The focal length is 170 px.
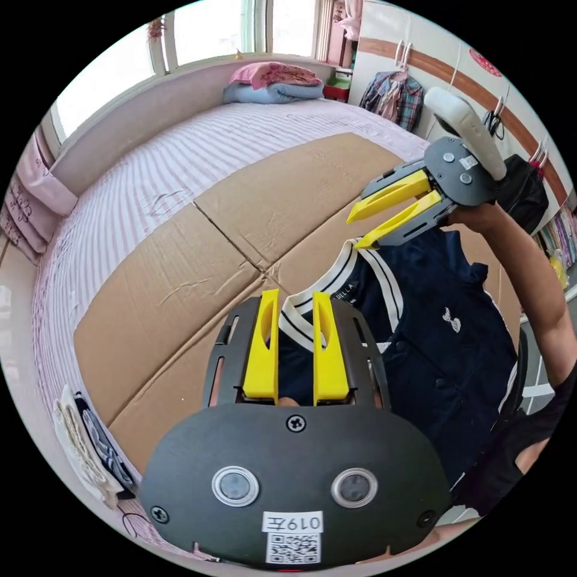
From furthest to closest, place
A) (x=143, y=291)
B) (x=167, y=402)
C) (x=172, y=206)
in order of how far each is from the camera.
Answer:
(x=172, y=206)
(x=143, y=291)
(x=167, y=402)

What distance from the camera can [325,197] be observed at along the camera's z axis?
1.381 feet

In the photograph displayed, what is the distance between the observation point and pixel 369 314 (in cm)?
30.4

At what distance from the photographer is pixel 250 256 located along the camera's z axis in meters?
0.355

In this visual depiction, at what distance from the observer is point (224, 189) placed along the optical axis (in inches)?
16.73

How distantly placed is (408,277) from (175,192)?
77.8 centimetres

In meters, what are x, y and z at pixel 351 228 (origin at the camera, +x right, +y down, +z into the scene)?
(0.149, -0.161, 0.387)

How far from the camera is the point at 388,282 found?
32.3cm

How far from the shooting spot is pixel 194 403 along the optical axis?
0.825 feet

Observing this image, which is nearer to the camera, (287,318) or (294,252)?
(287,318)

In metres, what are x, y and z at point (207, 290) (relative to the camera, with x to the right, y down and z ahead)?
(-0.174, -0.007, 0.326)

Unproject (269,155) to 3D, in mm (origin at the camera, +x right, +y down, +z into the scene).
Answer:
(-78, -492, 488)

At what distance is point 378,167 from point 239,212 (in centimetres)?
56.6

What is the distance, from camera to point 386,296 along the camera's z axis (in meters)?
0.313

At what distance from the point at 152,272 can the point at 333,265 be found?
0.429 meters

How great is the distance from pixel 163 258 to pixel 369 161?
0.791 m

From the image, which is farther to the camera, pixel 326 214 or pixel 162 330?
pixel 326 214

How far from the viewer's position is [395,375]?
25.9 cm

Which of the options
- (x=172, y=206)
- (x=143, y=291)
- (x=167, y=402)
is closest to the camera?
(x=167, y=402)

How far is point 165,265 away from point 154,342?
18.2 centimetres

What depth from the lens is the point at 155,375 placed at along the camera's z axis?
0.260 meters

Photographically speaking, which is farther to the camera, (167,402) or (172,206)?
(172,206)

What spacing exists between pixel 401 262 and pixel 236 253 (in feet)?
1.250
